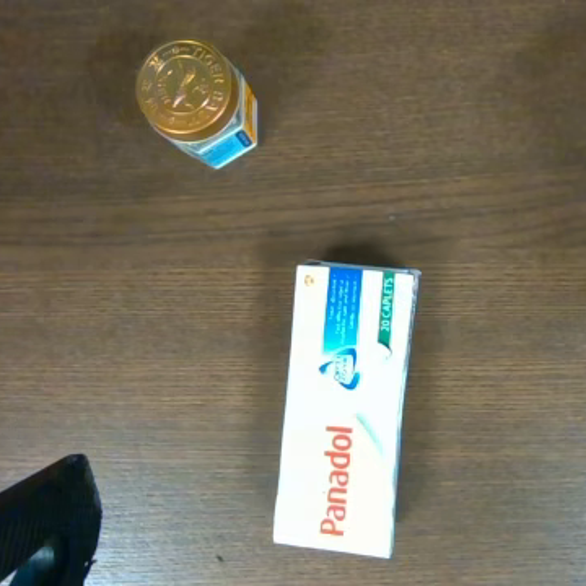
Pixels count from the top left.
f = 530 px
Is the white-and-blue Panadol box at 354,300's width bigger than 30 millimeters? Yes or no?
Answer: yes
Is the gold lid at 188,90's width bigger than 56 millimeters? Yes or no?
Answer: no
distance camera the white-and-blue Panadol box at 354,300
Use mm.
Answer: 223 millimeters
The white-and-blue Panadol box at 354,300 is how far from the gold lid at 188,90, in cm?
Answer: 11 centimeters
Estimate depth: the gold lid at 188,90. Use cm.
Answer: 21 centimeters
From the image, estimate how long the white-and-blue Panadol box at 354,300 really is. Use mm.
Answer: 119 millimeters
